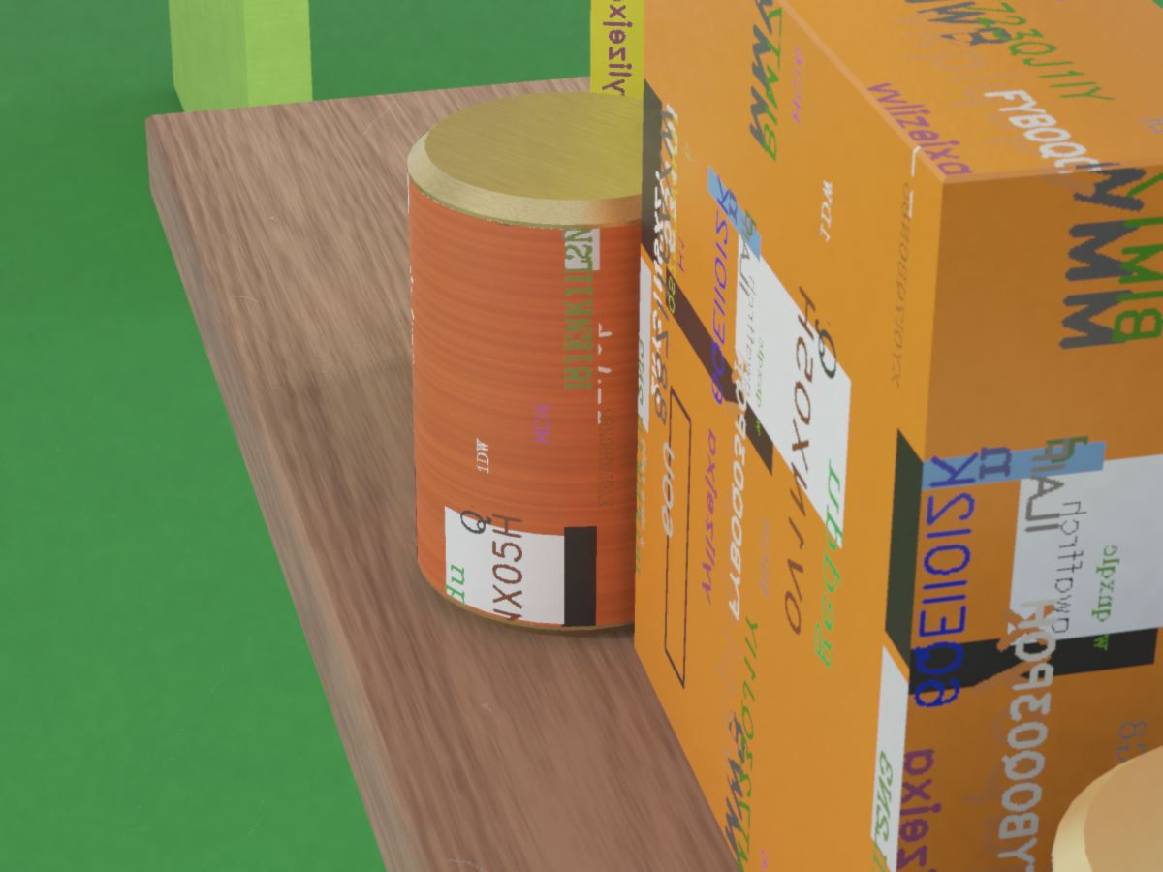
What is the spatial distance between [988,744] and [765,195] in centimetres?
10.9

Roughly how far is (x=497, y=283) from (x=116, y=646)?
1576mm

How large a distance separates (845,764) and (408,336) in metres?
0.333

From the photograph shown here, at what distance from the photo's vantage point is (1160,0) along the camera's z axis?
11.465 ft

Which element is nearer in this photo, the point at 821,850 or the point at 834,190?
the point at 834,190

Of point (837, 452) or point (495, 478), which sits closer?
point (837, 452)

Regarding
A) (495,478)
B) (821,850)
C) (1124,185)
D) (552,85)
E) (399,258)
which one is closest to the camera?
(1124,185)

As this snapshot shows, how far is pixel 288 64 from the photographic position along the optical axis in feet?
8.536

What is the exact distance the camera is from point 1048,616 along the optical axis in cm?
46.1

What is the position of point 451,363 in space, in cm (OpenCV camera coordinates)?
(-2.9, -1.6, 63.9)

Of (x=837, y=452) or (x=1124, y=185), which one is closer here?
(x=1124, y=185)

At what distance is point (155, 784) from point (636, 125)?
55.42 inches

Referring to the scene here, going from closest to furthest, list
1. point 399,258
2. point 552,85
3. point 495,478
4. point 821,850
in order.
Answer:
1. point 821,850
2. point 495,478
3. point 399,258
4. point 552,85

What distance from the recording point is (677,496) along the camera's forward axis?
601mm

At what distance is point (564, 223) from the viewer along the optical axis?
61.1 centimetres

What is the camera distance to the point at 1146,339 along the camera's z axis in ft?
1.446

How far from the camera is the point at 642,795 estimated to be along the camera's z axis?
1.988ft

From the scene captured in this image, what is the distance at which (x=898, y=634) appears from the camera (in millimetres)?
463

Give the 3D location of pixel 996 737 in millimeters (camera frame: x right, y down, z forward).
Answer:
(69, 50, 470)

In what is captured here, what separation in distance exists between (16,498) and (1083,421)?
78.23 inches

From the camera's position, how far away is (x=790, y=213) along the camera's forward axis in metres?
0.499

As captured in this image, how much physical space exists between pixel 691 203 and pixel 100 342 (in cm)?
210.7

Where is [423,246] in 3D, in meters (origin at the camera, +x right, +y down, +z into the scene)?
(-0.035, -0.042, 0.635)
